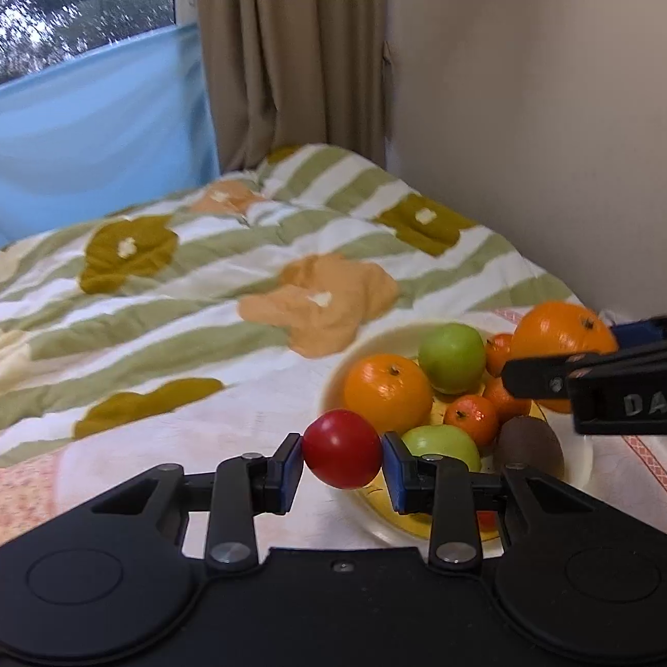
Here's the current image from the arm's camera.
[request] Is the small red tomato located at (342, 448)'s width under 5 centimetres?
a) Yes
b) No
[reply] a)
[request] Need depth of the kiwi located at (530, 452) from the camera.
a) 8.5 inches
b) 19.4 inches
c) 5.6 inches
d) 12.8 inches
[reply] a)
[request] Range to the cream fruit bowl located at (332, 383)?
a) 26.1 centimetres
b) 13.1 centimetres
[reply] a)
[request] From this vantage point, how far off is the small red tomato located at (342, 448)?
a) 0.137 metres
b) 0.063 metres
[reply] a)
